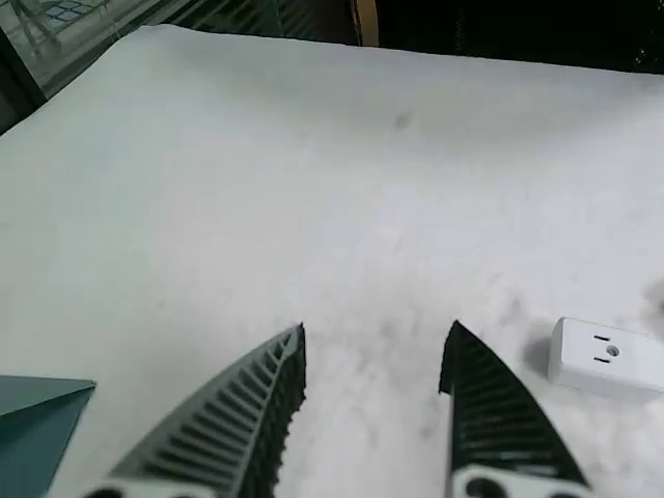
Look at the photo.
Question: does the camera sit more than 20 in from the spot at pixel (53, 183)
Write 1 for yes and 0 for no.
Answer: 0

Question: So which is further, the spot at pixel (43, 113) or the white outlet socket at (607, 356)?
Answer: It would be the spot at pixel (43, 113).

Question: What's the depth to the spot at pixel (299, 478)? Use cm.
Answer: It's 22.3 cm away.

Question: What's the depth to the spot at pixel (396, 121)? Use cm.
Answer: I'd say 39.3 cm.

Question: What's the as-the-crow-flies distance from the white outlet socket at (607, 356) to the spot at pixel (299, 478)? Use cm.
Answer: Around 15.8 cm.

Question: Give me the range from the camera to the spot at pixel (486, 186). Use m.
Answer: Depth: 0.334 m.

